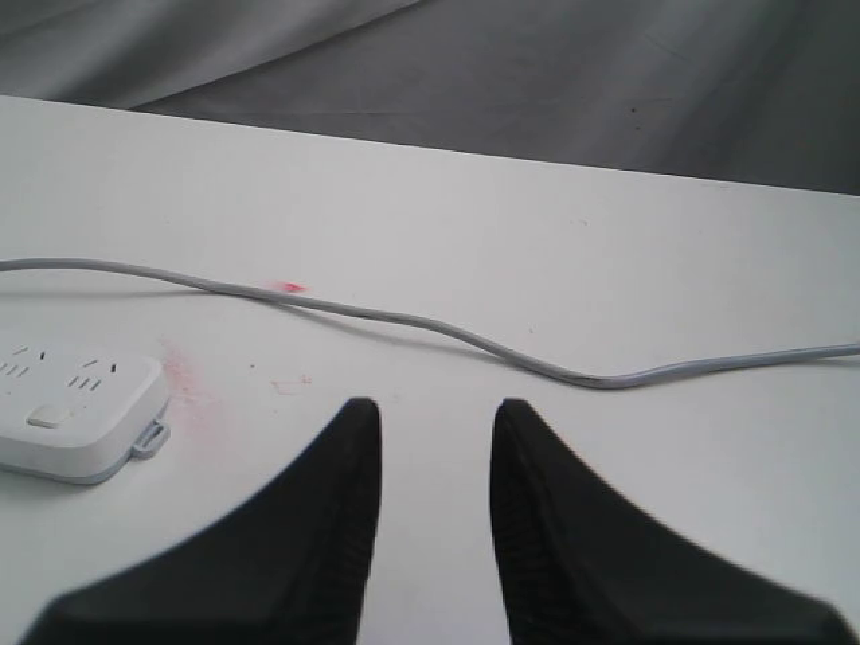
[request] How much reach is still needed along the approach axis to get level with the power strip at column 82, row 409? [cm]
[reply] 18.1cm
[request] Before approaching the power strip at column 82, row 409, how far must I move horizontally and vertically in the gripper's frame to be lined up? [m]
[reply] Left: 0.164m, down: 0.088m
